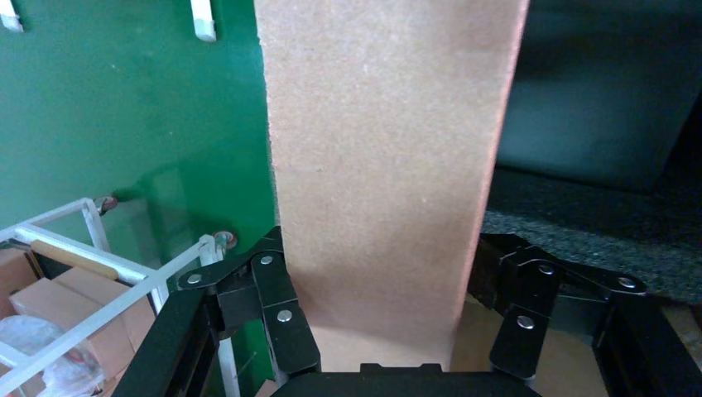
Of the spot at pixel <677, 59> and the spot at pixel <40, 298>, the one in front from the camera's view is the spot at pixel <677, 59>.
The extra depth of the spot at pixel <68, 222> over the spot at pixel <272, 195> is 0.54 meters.
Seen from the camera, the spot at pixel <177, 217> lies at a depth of 1.67 meters.
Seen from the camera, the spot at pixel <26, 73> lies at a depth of 1.61 meters.
